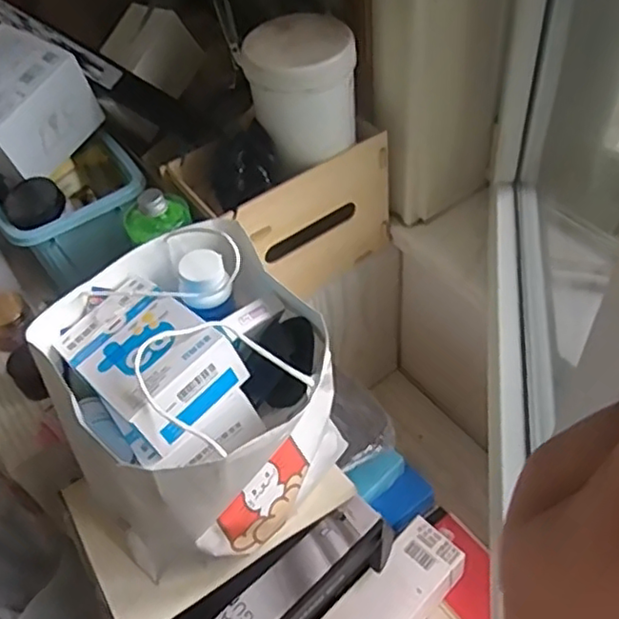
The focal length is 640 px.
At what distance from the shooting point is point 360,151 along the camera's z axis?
68.3 cm

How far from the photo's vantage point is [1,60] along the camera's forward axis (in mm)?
690

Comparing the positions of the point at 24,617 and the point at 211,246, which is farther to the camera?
the point at 24,617

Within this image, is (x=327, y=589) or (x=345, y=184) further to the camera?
(x=345, y=184)

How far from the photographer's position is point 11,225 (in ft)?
2.233

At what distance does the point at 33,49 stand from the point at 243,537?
0.551m

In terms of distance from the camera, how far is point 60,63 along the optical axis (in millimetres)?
673

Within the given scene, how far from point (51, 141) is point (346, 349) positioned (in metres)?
0.460

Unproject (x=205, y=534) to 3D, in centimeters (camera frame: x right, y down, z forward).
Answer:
(-8.4, 18.1, 51.3)

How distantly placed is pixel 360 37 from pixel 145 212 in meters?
0.296

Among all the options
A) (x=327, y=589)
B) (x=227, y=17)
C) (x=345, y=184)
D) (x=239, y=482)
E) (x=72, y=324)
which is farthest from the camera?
(x=227, y=17)

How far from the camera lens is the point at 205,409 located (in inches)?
20.02

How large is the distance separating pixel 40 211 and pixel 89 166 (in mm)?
130

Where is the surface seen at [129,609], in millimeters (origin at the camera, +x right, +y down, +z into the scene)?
(-165, 276, 587)

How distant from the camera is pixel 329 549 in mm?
634

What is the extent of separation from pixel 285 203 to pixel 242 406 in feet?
0.771

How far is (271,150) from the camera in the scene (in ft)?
2.170

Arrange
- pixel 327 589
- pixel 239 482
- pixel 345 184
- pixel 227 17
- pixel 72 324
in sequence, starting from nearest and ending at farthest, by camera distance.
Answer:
pixel 239 482 < pixel 72 324 < pixel 327 589 < pixel 345 184 < pixel 227 17

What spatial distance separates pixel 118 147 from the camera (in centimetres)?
77.5

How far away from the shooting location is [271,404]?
22.67 inches

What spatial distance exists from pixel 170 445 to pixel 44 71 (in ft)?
1.417

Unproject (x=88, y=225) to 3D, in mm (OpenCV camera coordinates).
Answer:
(-247, -94, 711)
